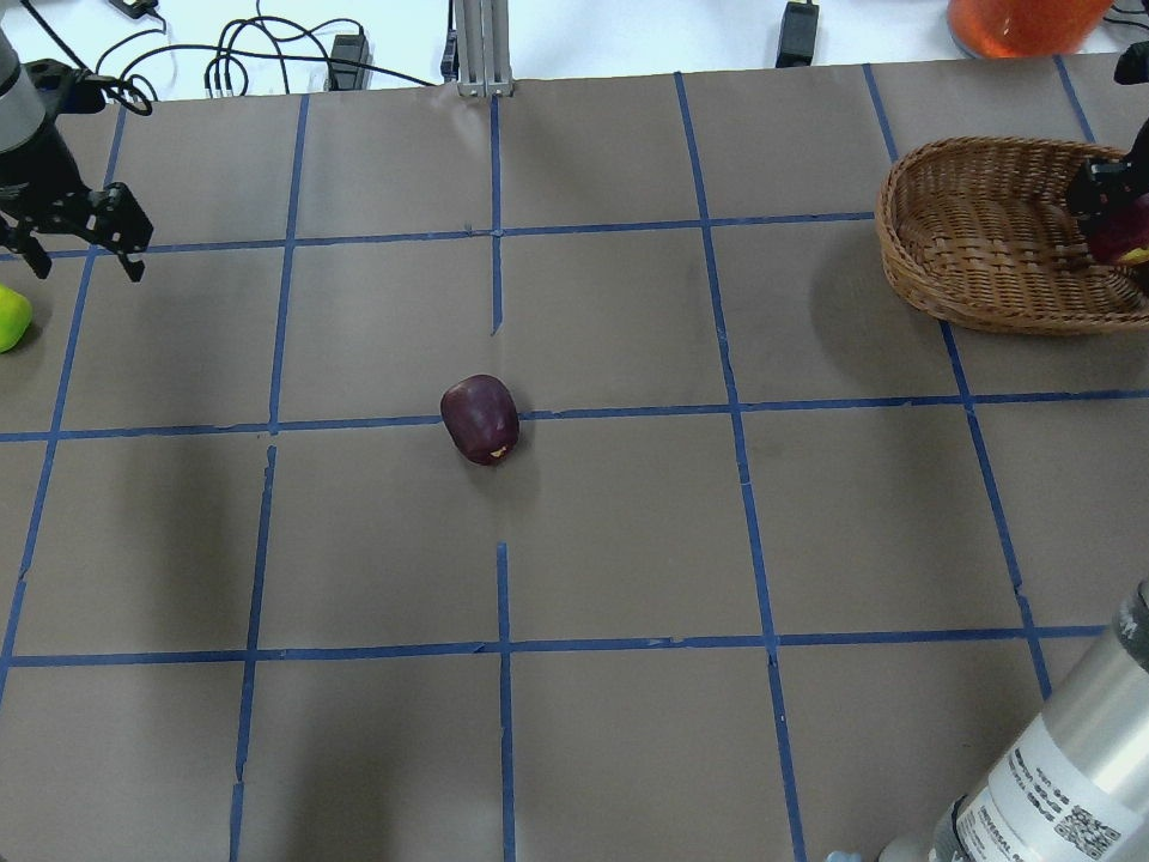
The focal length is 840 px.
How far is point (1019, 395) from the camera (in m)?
0.864
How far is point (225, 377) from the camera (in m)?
0.920
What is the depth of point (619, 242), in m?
0.964
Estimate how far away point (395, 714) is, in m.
0.767
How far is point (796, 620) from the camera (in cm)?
78.0
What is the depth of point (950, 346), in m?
0.891
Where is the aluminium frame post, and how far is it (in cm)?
(481, 26), 97.2 cm
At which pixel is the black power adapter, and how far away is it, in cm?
(796, 42), 115.2 cm
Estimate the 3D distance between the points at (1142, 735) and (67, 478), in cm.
89.3
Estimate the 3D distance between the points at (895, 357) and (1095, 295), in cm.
21.9
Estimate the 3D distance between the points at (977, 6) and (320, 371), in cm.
99.1
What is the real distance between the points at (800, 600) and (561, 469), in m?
0.259
